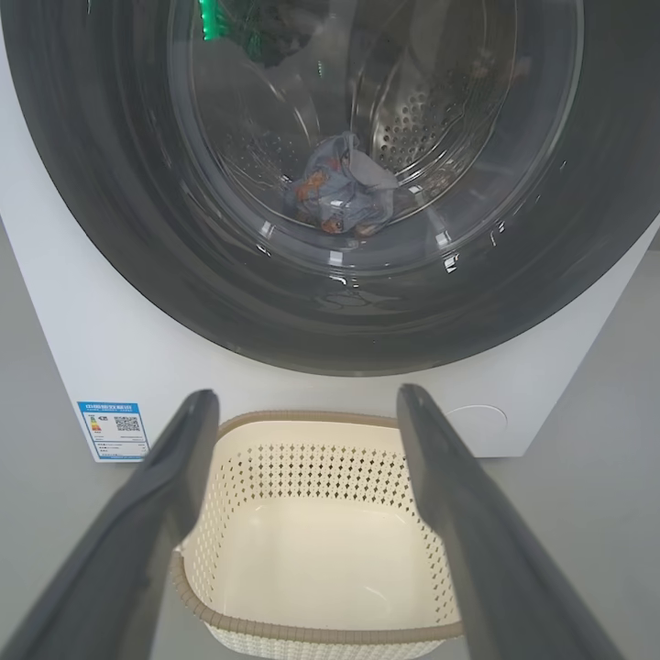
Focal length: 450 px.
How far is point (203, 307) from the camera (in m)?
0.370
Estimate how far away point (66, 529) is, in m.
0.495
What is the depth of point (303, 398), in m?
0.492
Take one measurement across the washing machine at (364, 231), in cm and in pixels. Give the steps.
True size ≈ 50.8 cm
Edge pixels: (6, 231), (654, 231)
Apparent size = 654 − 6 = 648 px
